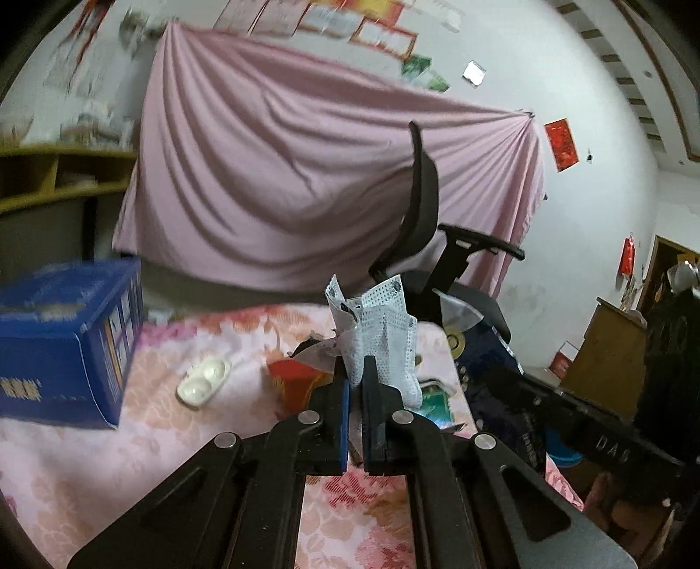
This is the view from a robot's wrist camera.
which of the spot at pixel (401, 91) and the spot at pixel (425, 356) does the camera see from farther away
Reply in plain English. The spot at pixel (401, 91) lies farther out.
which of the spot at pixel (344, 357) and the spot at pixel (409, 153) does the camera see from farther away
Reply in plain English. The spot at pixel (409, 153) lies farther out.
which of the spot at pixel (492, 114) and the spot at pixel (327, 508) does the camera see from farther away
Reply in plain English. The spot at pixel (492, 114) lies farther out.
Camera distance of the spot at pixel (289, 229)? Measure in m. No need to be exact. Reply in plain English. 1.02 metres or so.
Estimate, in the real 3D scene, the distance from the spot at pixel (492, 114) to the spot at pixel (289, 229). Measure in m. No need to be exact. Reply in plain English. I get 1.17 metres.
